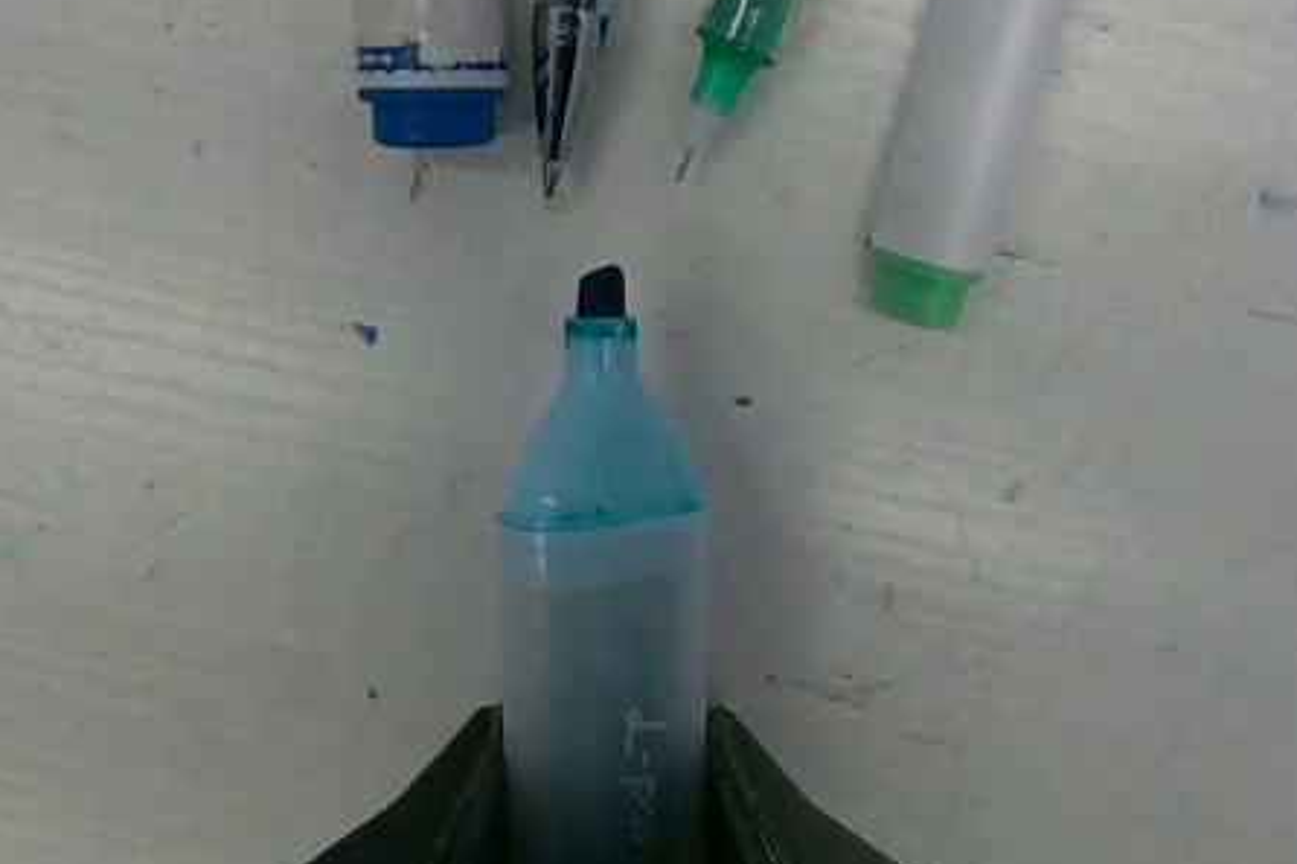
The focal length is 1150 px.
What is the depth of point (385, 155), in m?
0.13
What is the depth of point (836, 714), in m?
0.15
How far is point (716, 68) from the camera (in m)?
0.12
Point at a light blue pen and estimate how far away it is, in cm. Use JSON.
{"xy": [606, 510], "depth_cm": 11.9}
